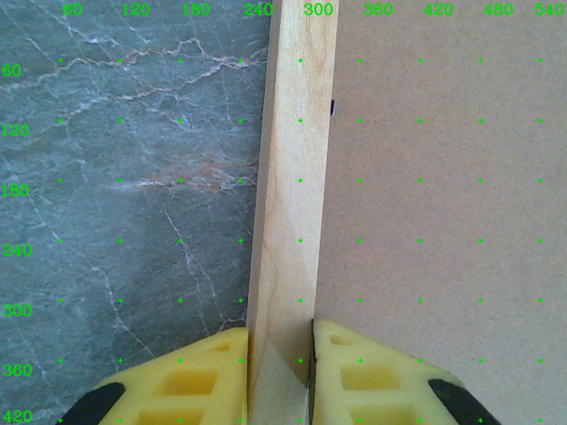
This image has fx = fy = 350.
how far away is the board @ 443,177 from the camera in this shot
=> Approximately 0.12 meters
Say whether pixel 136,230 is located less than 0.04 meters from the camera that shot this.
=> No
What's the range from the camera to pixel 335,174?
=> Approximately 0.11 meters
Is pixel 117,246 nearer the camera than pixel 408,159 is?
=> Yes
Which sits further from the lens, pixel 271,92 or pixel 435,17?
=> Pixel 435,17
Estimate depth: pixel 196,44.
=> Approximately 0.09 meters
